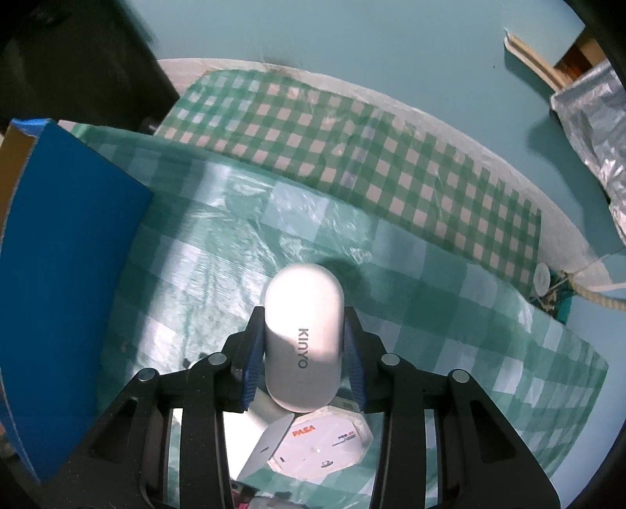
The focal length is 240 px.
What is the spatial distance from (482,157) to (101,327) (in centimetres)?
77.3

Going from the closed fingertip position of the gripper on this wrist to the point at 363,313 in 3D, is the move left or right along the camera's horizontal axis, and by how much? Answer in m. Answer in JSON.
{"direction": "right", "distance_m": 0.035}

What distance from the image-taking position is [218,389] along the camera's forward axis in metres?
0.067

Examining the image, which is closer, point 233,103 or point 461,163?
point 461,163

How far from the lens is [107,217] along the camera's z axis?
0.390 feet

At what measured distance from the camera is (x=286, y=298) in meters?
0.104

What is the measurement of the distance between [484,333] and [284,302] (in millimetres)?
145

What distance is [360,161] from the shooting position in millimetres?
489

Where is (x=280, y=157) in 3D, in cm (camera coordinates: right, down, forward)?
(-5.3, -22.5, 53.2)

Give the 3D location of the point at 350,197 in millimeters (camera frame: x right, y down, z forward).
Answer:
(97, -115, 481)

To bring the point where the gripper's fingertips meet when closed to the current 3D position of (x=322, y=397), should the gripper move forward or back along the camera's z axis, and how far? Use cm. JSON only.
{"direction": "back", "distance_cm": 2.9}

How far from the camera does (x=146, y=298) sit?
0.146 meters

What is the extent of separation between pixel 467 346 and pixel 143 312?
0.233 metres

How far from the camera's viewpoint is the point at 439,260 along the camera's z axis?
0.139 metres

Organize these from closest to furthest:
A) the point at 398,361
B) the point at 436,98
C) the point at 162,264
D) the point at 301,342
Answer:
the point at 398,361 < the point at 301,342 < the point at 162,264 < the point at 436,98

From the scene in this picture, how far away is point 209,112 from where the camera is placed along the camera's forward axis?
0.561 m

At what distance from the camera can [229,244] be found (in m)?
0.149

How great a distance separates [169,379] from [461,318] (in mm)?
167

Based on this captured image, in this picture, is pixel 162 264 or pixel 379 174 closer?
pixel 162 264

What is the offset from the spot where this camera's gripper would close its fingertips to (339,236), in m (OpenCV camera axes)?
(0.020, -0.047, 0.016)

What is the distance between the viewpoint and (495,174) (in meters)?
0.470

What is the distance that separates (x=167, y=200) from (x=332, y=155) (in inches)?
16.80

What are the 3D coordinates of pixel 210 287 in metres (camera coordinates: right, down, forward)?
(-0.059, 0.022, 0.146)

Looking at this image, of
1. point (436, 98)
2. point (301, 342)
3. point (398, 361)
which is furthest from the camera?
point (436, 98)

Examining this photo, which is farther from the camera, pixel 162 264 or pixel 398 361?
pixel 162 264

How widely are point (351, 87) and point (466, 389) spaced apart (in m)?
0.642

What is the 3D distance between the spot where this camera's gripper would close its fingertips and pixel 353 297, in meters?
0.032
